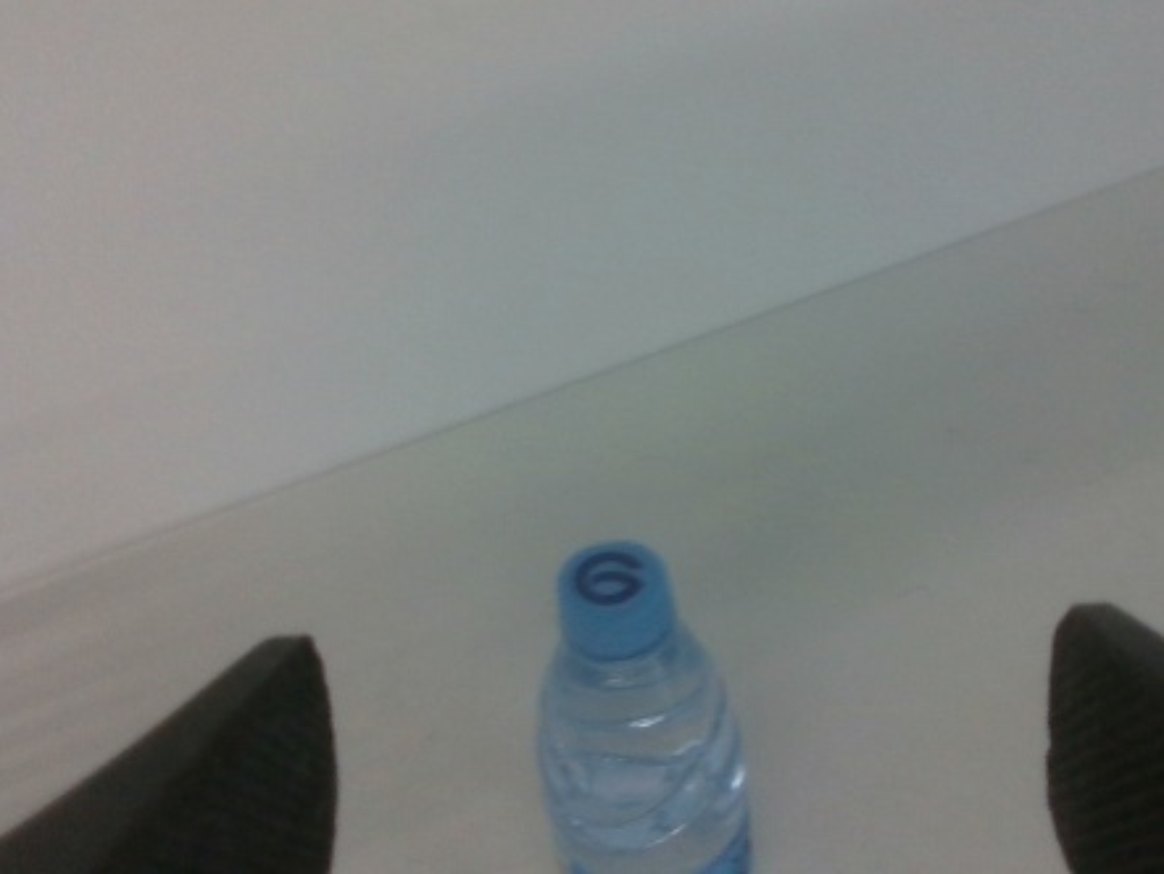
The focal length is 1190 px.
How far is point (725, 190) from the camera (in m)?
0.63
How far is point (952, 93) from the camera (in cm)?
66.4
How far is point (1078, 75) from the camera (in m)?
0.70
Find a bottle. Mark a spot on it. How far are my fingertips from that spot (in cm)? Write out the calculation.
Where the fingertips would meet: at (701, 710), depth ≈ 11.9 cm
Bottle: at (643, 733), depth ≈ 32.9 cm
Ahead = object depth − fingertip depth = 32.9 − 11.9 = 21.0 cm
Right of the fingertips ≈ -0.9 cm
Down from the fingertips ≈ 6.1 cm
Total distance = √(ahead² + right² + down²) = √(21.0² + (-0.9)² + 6.1²) = 21.9 cm
